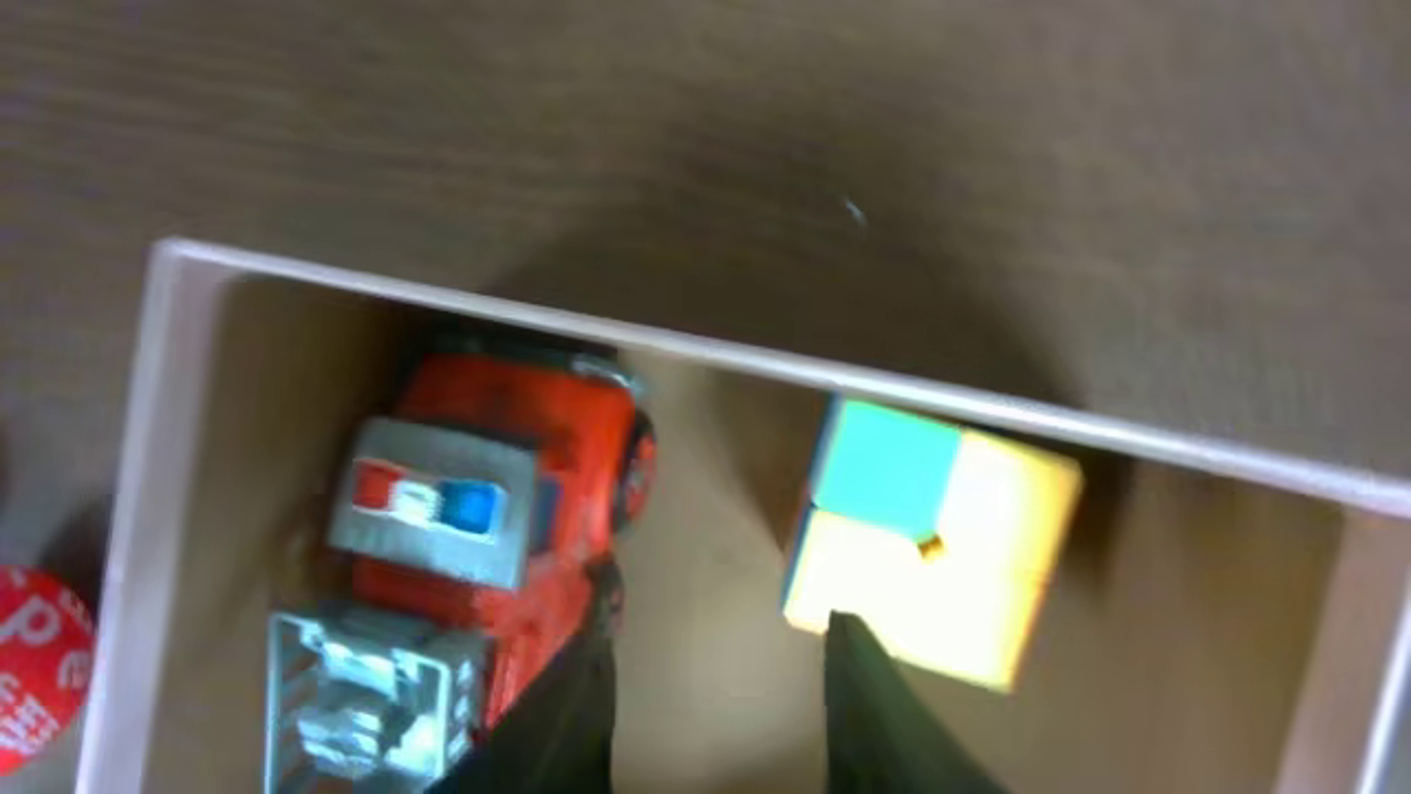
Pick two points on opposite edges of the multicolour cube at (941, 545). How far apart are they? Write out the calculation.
Real span ≈ 5.2 cm
Edges: (807, 503), (1047, 579)
Span in pixels = √((1047 - 807)² + (579 - 503)²) = 252 px
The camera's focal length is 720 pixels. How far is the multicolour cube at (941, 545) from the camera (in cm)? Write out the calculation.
Distance = focal length · real span / span in pixels = 720 · 5.2 / 252 = 14.9 cm
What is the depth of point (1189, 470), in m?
0.191
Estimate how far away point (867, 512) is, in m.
0.154
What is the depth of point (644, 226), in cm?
20.9
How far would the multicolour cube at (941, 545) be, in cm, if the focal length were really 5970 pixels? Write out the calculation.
Distance = focal length · real span / span in pixels = 5970 · 5.2 / 252 = 123.2 cm
